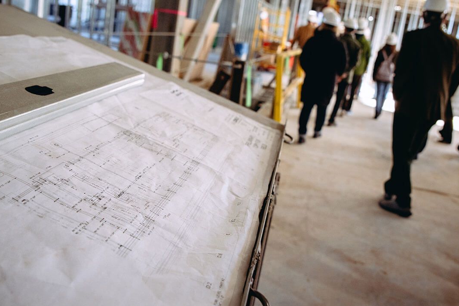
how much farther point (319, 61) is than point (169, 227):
4.0 metres
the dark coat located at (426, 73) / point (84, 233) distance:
3.7 metres
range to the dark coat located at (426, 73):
4.8 metres
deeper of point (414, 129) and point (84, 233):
Point (414, 129)
